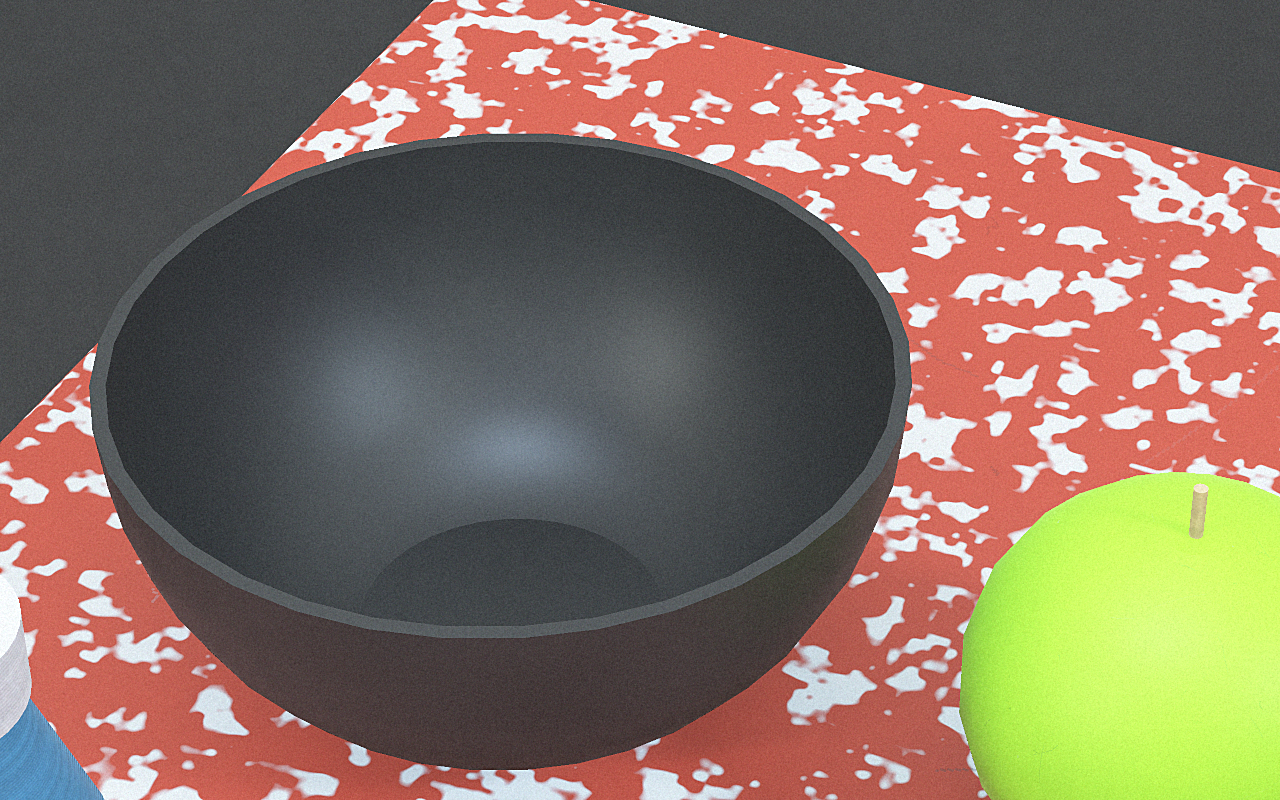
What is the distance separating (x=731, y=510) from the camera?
28.09 inches

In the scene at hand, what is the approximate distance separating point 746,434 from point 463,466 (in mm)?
60

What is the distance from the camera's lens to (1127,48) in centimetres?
258.8

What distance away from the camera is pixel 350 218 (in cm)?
72.1

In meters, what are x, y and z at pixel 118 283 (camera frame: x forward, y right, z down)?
(2.378, -0.344, -0.077)

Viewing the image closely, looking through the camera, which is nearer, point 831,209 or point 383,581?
point 383,581

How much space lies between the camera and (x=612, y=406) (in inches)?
28.84

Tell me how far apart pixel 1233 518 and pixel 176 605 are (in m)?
0.187

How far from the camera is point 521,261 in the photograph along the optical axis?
28.83 inches

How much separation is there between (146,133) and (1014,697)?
1.959 meters

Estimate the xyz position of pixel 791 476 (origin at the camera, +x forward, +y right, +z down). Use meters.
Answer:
(0.704, 0.030, 0.015)

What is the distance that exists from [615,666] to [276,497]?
0.123 metres

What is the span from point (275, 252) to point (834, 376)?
11.4cm

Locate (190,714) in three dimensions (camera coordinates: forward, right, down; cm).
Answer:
(68.8, -8.6, 6.0)

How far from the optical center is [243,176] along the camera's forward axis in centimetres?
247.4

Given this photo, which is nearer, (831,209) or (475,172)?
(475,172)

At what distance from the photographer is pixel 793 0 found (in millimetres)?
2644

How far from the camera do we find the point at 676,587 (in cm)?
70.8

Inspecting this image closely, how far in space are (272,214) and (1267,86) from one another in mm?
1919

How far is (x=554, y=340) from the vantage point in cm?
73.5
